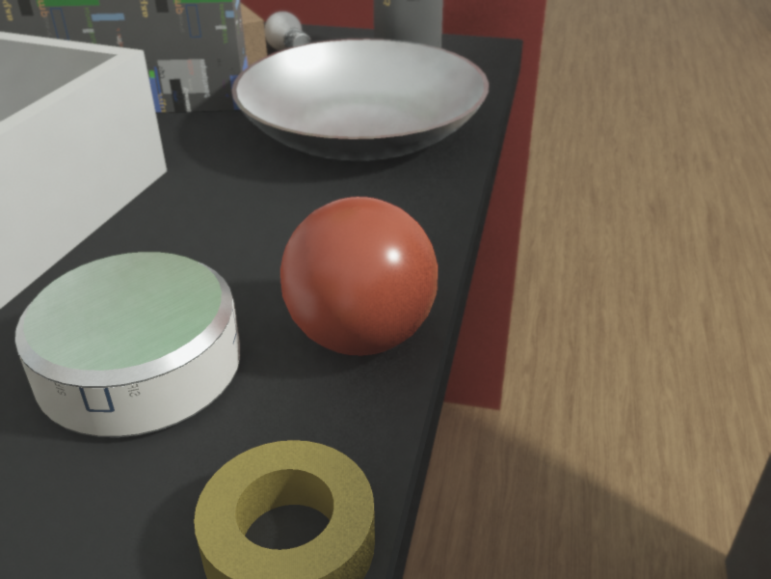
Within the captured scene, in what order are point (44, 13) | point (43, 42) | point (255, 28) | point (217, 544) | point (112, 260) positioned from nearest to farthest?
point (217, 544)
point (112, 260)
point (43, 42)
point (44, 13)
point (255, 28)

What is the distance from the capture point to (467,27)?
0.888 metres

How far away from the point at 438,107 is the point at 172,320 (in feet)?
0.938

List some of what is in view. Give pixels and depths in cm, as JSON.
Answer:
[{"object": "bulb", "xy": [284, 32], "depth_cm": 62.0}, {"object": "bowl", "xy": [360, 96], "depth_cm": 55.6}]

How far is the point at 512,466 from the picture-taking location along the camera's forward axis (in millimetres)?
1137

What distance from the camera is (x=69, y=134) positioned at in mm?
394

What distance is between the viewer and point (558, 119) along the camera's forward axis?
6.845 ft

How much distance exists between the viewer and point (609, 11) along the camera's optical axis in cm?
281.4

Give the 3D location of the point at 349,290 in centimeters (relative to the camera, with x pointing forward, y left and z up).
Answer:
(30.1, 1.4, -0.1)

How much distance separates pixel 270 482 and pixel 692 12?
9.734ft

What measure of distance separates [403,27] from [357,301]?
1.101 feet

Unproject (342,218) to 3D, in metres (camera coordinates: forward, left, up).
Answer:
(0.309, 0.017, 0.028)

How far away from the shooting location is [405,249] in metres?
0.308

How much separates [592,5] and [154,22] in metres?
2.671

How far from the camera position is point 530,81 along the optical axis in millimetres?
909

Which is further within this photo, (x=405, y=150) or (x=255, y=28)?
(x=255, y=28)

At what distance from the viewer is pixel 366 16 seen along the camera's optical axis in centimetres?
90.7

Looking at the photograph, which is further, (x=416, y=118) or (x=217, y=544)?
(x=416, y=118)
